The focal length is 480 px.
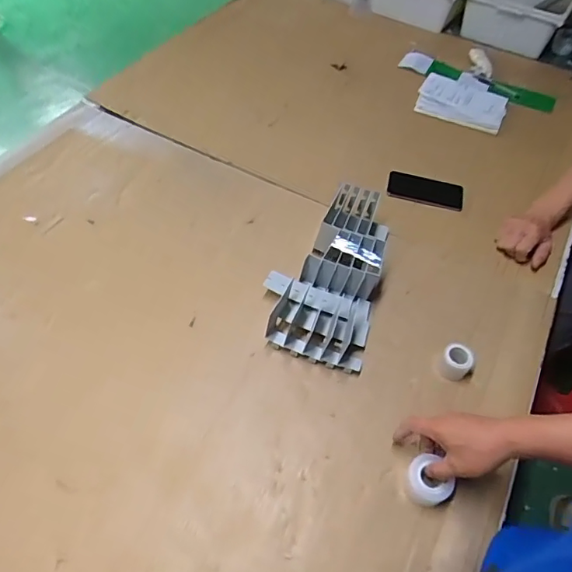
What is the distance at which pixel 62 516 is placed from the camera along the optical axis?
0.616 meters

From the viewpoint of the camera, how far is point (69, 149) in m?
0.984

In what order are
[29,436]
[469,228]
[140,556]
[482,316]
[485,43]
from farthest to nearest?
[485,43], [469,228], [482,316], [29,436], [140,556]

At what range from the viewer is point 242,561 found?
600 mm

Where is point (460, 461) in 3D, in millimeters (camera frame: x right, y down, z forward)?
(208, 209, 576)

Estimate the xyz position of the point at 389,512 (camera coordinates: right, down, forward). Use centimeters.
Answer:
(13.7, 30.0, 63.9)

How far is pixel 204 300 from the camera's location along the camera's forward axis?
83.3 cm

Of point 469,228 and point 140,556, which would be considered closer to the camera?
point 140,556

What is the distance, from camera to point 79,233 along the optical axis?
906 millimetres

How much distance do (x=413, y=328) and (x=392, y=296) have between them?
65mm

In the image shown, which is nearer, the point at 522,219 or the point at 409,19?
the point at 522,219

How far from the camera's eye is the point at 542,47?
1.363 metres

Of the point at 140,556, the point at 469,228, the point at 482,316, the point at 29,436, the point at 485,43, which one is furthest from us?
the point at 485,43

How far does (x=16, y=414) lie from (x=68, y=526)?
0.189 metres

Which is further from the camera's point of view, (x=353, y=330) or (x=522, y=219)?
(x=522, y=219)

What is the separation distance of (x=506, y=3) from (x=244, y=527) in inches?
57.59

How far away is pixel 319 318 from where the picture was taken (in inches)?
30.82

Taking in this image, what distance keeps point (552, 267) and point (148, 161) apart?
2.776ft

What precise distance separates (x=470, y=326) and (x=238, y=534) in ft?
1.727

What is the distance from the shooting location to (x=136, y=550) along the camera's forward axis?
60.0cm

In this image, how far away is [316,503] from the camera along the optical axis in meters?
0.639

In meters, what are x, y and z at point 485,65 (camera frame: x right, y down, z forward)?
(0.525, -0.580, 1.270)

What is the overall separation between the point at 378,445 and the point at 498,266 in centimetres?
42.9
